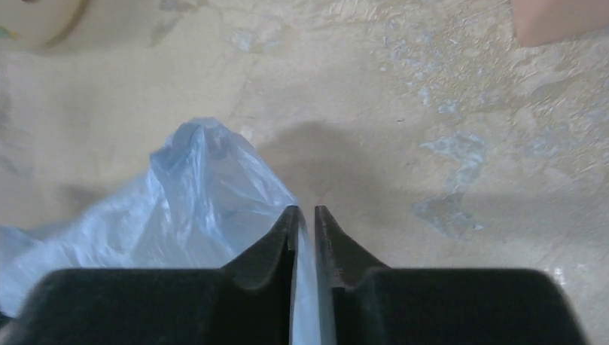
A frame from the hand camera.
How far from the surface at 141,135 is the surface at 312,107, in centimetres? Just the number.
15.8
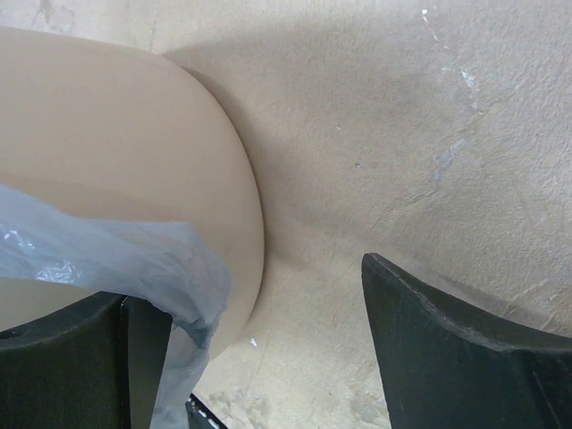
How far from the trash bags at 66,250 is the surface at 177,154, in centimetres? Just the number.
7.2
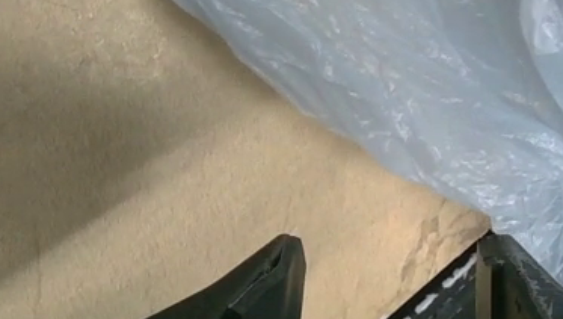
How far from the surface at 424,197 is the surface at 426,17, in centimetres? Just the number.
7.6
